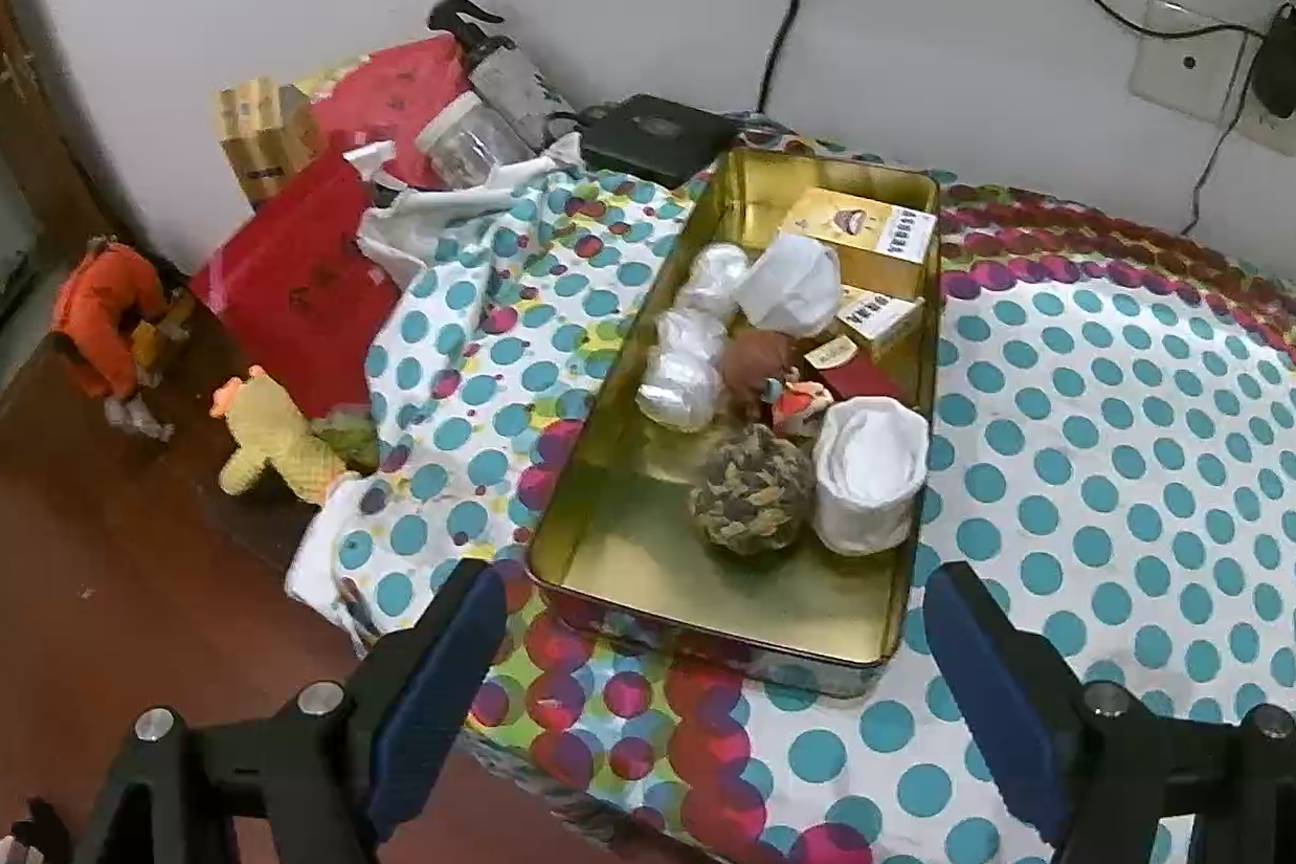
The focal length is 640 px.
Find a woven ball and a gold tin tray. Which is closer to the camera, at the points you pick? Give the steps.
Woven ball: pixel (750, 503), depth ≈ 26.4 cm
Gold tin tray: pixel (621, 563), depth ≈ 29.7 cm
Comparison: 26.4 < 29.7
Closer: woven ball
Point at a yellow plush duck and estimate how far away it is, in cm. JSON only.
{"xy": [272, 432], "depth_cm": 47.8}
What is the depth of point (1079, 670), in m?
0.25
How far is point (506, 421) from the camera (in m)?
0.36
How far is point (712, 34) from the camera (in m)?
0.50
